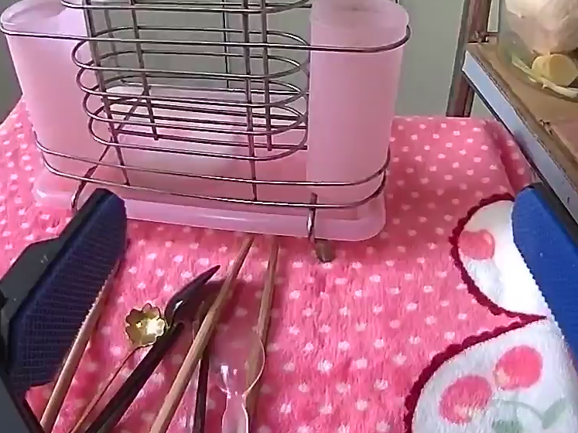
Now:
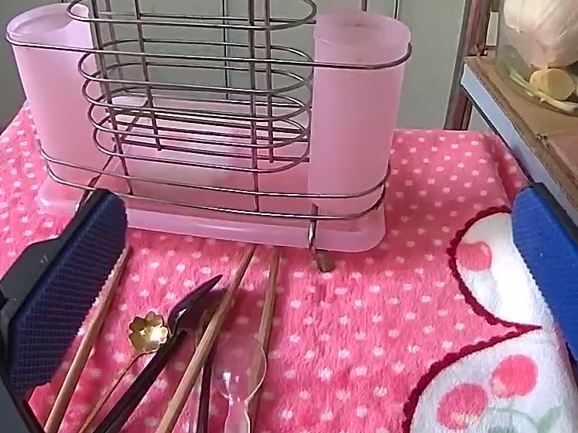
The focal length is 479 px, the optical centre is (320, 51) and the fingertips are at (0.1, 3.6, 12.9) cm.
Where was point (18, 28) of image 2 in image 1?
[12, 18]
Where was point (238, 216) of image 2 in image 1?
[236, 205]
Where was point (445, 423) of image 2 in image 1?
[447, 416]
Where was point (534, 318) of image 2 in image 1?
[538, 308]
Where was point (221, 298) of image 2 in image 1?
[219, 289]
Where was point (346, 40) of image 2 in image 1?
[343, 24]
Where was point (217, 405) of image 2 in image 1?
[214, 399]
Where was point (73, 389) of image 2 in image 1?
[69, 383]
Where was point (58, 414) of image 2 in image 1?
[54, 408]
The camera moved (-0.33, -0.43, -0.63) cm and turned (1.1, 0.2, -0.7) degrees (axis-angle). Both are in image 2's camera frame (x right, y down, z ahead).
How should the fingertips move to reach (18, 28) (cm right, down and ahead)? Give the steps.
Same point in image 1: (12, 18)
Lens distortion: too large to triangulate
Depth ≈ 28.7 cm
Right of the camera ≈ -21.2 cm
Down from the camera ≈ -1.5 cm
From the fingertips = (right, down, depth) - fingertips = (-21.2, -1.5, 28.7) - (0.1, 3.6, 12.9) = (-21.3, -5.1, 15.8) cm
Between the fingers? no
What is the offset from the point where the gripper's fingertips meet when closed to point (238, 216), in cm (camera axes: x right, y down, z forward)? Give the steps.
Same point in image 1: (236, 205)
Lens distortion: small
Without the rotation = (236, 205) rotated by (-1.1, -0.2, 0.7) degrees = (232, 214)
Shift in x = 232 - 238 = -6 px, too small to triangulate
Depth ≈ 31.6 cm
Right of the camera ≈ -5.7 cm
Down from the camera ≈ 11.5 cm
From the fingertips = (right, down, depth) - fingertips = (-5.7, 11.5, 31.6) - (0.1, 3.6, 12.9) = (-5.8, 7.9, 18.7) cm
Between the fingers? no
